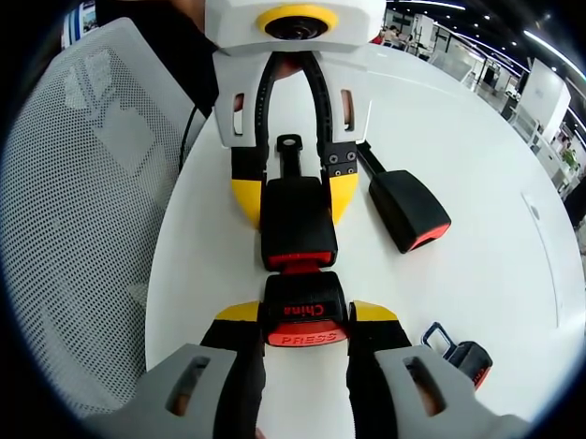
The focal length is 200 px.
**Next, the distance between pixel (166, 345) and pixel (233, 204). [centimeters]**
Roughly 14.0 centimeters in a straight line.

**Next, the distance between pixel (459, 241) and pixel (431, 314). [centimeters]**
Roughly 8.7 centimeters in a straight line.

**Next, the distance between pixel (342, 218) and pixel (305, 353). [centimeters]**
Roughly 11.3 centimeters in a straight line.

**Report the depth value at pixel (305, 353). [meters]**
Pixel (305, 353) sits about 0.112 meters away.

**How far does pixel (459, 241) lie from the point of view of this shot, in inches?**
Around 5.9 inches.

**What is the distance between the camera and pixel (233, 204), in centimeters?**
Its depth is about 17.7 centimeters.

